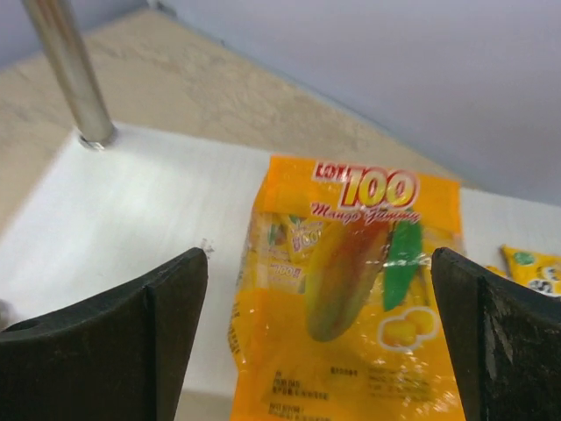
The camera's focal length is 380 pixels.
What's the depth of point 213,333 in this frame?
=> around 24.4cm
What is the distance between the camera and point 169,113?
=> around 44.9cm
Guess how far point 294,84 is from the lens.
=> around 50.3cm
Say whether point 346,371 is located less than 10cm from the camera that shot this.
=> nope
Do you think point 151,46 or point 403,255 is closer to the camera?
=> point 403,255
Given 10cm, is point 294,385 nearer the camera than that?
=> nope
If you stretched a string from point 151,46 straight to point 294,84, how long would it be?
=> around 19.5cm
